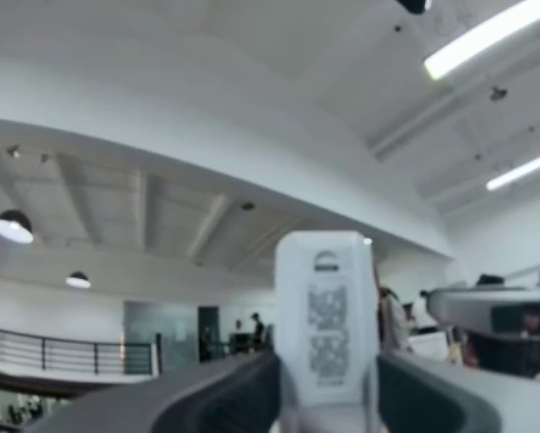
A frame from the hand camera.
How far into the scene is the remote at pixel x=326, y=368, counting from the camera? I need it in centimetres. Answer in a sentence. That's 8 cm.
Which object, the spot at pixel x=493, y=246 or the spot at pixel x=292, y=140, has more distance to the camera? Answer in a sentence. The spot at pixel x=493, y=246 is deeper.
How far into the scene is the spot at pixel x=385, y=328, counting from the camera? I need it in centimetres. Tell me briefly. Close to 118 cm.
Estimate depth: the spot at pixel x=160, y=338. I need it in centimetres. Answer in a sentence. Its depth is about 514 cm.
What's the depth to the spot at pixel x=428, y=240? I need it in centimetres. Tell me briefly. 282 cm.
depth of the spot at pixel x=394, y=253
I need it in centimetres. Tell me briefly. Somewhere near 498 cm.
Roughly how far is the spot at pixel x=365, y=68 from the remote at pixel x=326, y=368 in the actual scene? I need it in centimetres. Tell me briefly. Close to 284 cm.
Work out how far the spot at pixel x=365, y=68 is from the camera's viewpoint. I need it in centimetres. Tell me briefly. Somewhere near 208 cm.
